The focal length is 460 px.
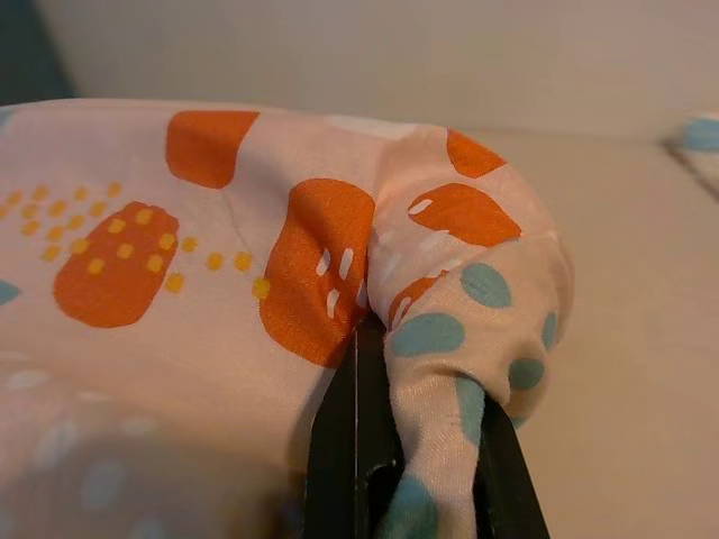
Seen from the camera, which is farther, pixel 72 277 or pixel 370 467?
pixel 72 277

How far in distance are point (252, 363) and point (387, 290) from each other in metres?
0.035

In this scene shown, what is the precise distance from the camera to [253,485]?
7.9 cm

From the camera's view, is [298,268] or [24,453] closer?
[24,453]

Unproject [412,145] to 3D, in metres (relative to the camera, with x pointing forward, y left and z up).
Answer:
(0.125, -0.014, 0.033)

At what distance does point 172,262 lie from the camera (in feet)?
0.406

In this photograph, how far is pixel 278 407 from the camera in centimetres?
9.3

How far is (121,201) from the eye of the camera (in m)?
0.139

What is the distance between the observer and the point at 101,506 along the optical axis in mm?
73

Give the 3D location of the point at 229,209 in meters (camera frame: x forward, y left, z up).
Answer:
(0.127, 0.036, 0.015)

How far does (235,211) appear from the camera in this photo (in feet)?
0.415

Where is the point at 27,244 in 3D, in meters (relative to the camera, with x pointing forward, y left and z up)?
(0.137, 0.100, 0.006)

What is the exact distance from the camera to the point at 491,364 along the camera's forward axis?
67mm

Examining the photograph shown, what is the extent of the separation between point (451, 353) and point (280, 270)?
6.0 centimetres

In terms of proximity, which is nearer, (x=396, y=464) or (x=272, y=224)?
(x=396, y=464)

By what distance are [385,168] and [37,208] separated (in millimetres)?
113

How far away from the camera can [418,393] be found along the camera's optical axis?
0.212ft

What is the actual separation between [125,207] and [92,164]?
2.2cm

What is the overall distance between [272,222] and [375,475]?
0.247ft

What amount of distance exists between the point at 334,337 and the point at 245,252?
1.44 inches

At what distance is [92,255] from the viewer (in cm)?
13.0
